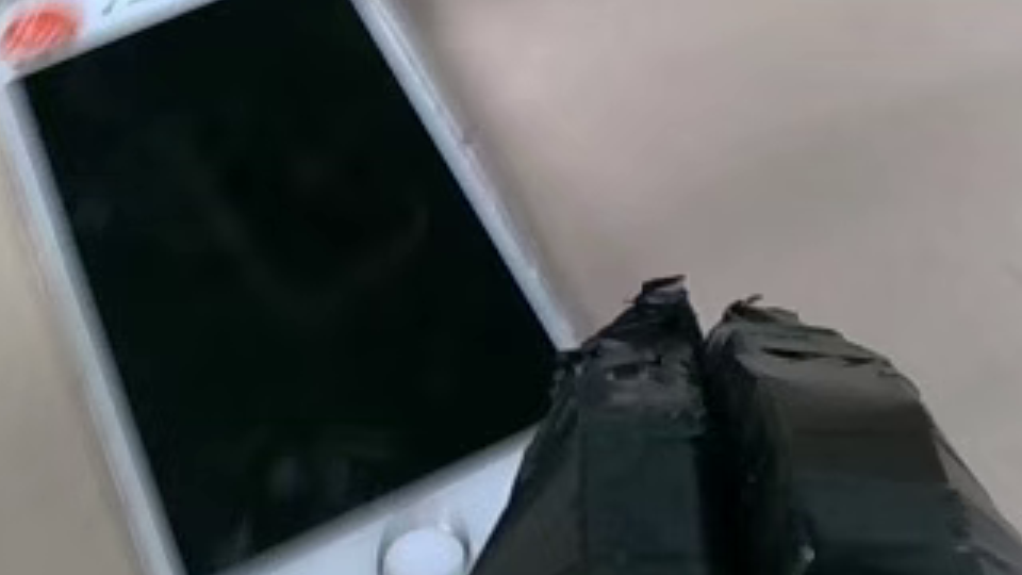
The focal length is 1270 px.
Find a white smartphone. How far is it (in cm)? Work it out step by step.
Position in the image: (336, 222)
Edges: (84, 377), (511, 225)
Size in the image = sqrt((511 - 84)**2 + (377 - 225)**2) = 453 px
Actual size ~ 5.7 cm
Depth = focal length * actual size / size in the image = 1270 * 5.7 / 453 = 16.0 cm
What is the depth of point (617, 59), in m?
0.183
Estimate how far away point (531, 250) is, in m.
0.167
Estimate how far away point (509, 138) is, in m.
0.176
